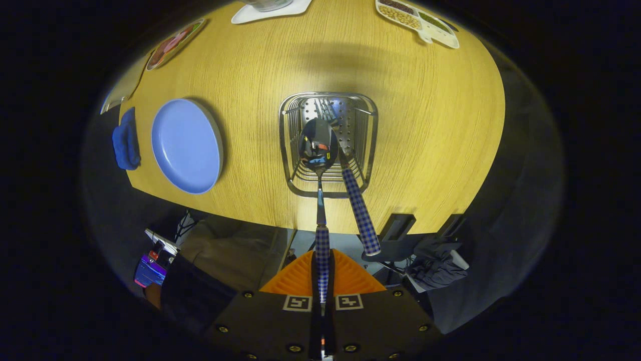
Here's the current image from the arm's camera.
Locate the wooden table and estimate the distance from the camera (inches). It may not be in the frame, in which case answer "can't see it".
x=430, y=130, 8.0 inches

What's the depth of the point at x=332, y=111 in this frame?
Approx. 7.6 inches

What's the spatial distance between the point at x=199, y=269 and the point at x=431, y=110?
Approx. 22.1 inches

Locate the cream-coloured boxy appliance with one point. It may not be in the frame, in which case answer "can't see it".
can't see it

